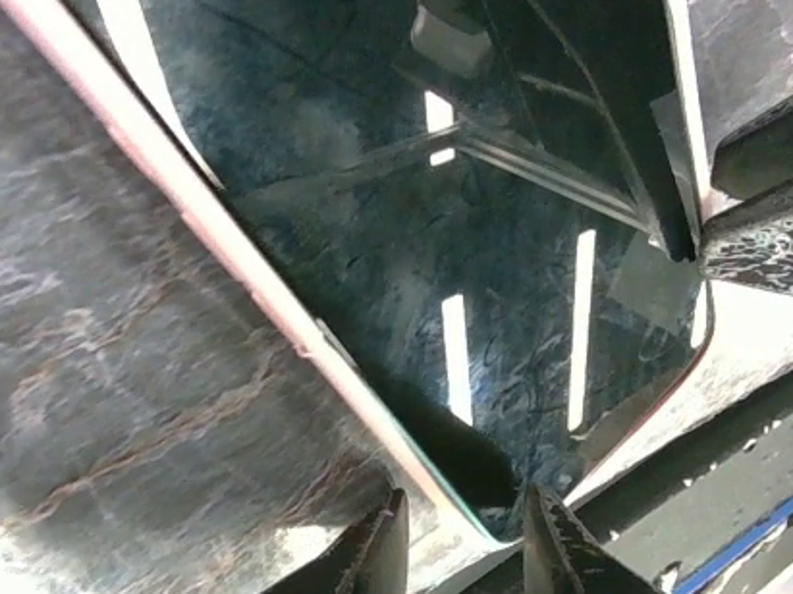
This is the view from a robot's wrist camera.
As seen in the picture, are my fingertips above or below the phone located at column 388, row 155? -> below
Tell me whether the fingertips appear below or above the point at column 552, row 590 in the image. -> above
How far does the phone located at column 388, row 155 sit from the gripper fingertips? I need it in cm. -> 7
